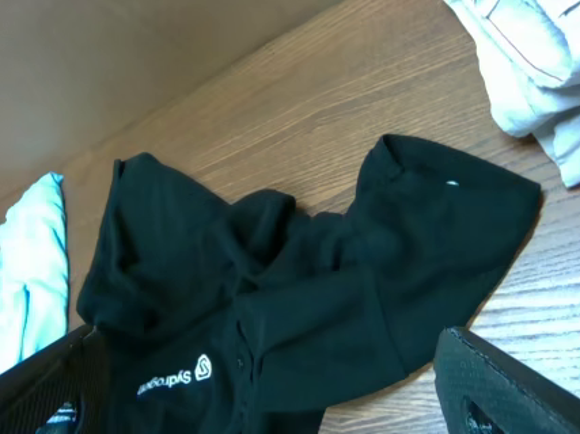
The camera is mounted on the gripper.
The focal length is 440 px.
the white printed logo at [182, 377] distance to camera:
41.4 centimetres
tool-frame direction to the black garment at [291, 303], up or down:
Down
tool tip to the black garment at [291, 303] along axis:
18.7 centimetres
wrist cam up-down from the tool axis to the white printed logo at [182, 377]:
26.3 centimetres down
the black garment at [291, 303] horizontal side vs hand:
Right
